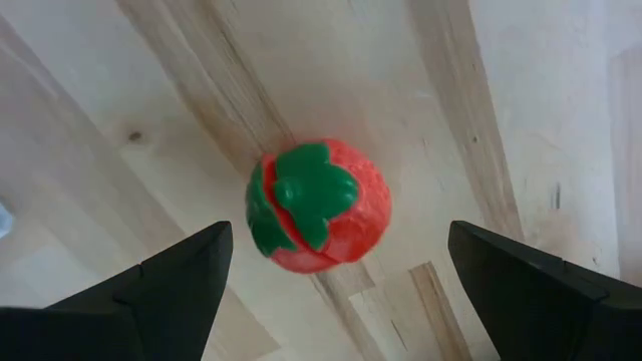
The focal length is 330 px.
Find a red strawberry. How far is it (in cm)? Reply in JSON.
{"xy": [318, 206], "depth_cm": 9.2}
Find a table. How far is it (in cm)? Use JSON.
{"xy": [522, 120], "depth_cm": 12.7}
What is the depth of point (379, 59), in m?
0.11
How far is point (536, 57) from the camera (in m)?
0.12
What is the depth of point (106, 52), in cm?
10.1
